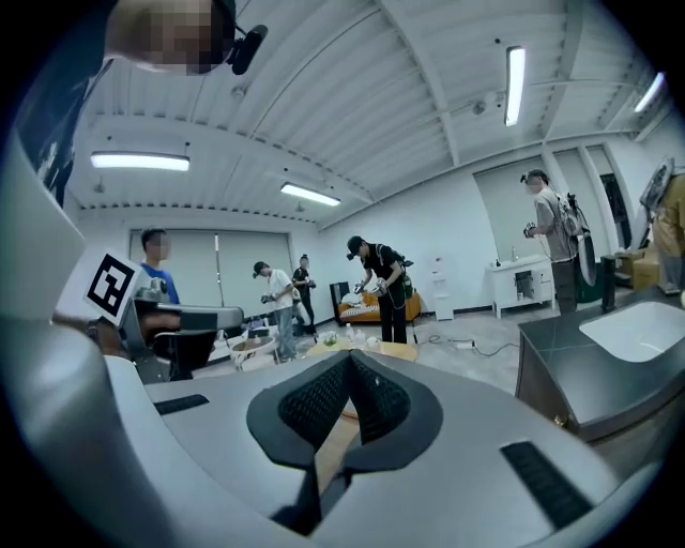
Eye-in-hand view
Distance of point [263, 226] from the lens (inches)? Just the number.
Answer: 133.6
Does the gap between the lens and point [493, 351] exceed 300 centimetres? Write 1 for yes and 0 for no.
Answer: 0
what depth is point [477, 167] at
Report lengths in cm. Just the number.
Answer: 217.4
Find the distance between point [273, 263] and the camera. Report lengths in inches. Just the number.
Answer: 142.7
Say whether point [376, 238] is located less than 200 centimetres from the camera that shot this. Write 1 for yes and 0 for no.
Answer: 0
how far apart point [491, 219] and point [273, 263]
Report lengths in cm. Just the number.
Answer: 457.2
